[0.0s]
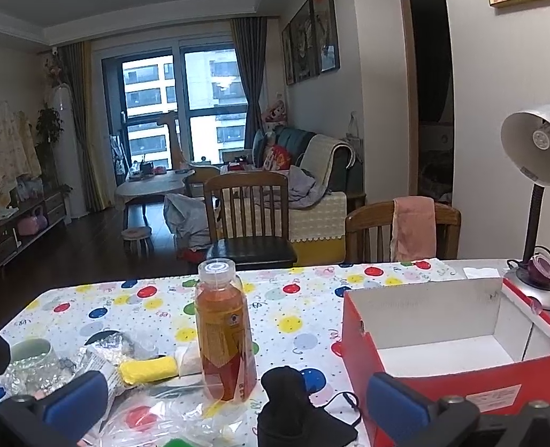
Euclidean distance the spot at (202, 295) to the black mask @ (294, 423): 17.8 cm
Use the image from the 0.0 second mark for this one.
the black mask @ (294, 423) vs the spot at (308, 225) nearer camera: the black mask @ (294, 423)
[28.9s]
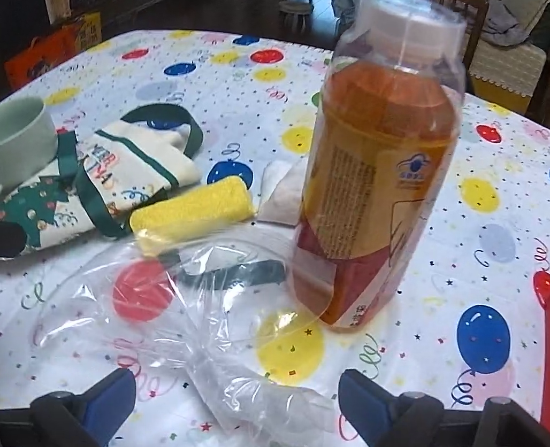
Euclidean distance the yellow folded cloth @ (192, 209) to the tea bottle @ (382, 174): 15.3 cm
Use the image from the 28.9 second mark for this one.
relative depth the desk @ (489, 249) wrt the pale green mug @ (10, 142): 4.4 cm
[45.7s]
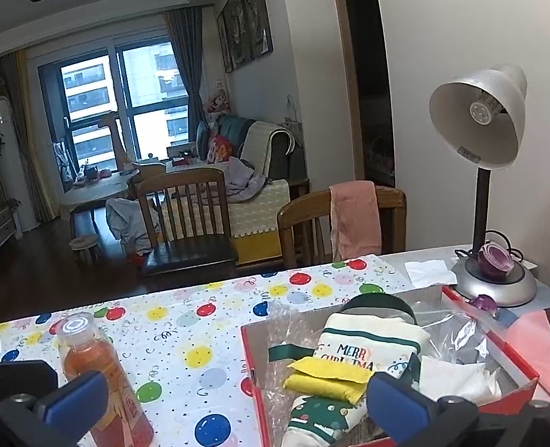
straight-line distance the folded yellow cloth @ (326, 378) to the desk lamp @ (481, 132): 39.1 cm
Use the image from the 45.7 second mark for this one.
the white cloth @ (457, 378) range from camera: 32.8 cm
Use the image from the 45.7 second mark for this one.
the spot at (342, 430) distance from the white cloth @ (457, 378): 12.4 cm
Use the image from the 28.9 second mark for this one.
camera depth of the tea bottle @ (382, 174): 15.5 cm
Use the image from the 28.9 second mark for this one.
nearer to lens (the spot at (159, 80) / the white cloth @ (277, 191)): the white cloth @ (277, 191)
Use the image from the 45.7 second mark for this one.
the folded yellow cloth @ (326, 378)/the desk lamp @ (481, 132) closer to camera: the folded yellow cloth
